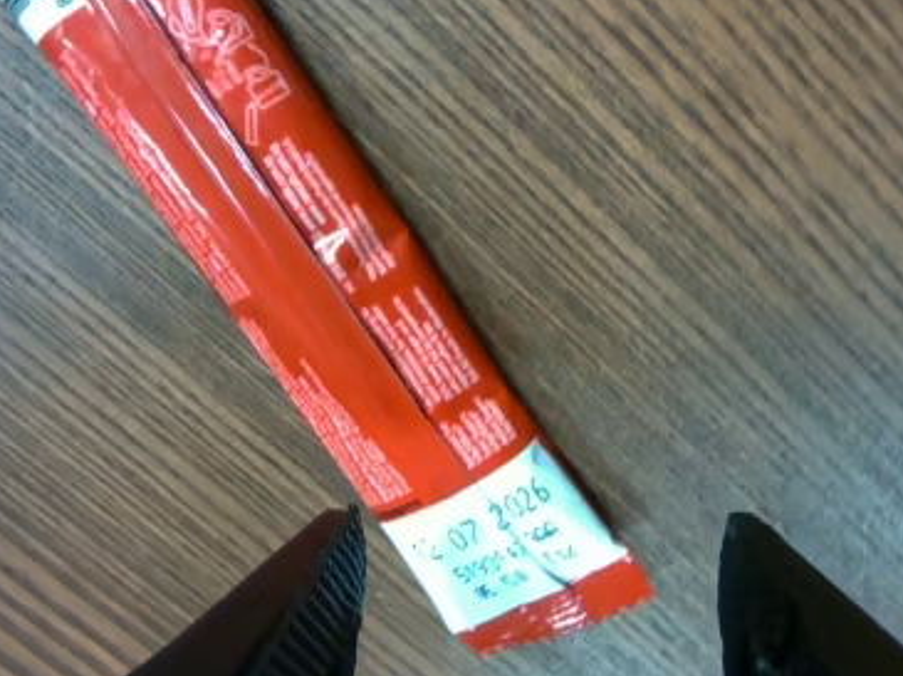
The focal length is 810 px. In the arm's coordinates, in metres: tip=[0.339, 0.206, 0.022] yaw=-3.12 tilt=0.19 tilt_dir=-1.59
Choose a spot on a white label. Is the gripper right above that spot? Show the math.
White label: pixel (510, 541)
Spot straight below the gripper: (538, 447)
Gap right in the picture ≈ -0.003 m
Gap up in the picture ≈ -0.015 m
Picture right, in the arm's axes = (cos(yaw), sin(yaw)) = (cos(-3.12), sin(-3.12)) = (-1.000, -0.022)
Picture up, in the arm's axes = (-sin(yaw), cos(yaw)) = (0.022, -1.000)
Move = gap right × picture right + gap up × picture up = -0.003 × (-1.000, -0.022) + (-0.015) × (0.022, -1.000) = (0.003, 0.015) m
New position = tip + move = (0.339, 0.206) + (0.003, 0.015) = (0.342, 0.221) m
Distance to move = √(0.003² + 0.015²) = 0.015 m
Lined up (within 0.02 m)? 0.015 < 0.02, so yes
